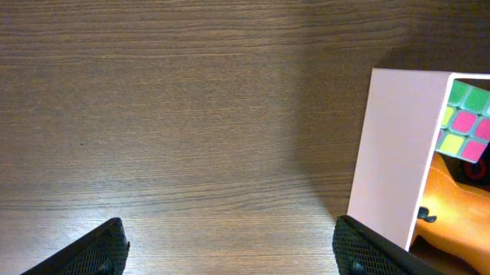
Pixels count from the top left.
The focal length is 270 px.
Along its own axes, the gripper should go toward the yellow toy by 20.0 centimetres to the right and 10.7 centimetres down.
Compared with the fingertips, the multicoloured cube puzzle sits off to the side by 18.9 centimetres to the right.
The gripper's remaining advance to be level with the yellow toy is 10.5 centimetres.
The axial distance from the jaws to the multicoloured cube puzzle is 12.6 centimetres.
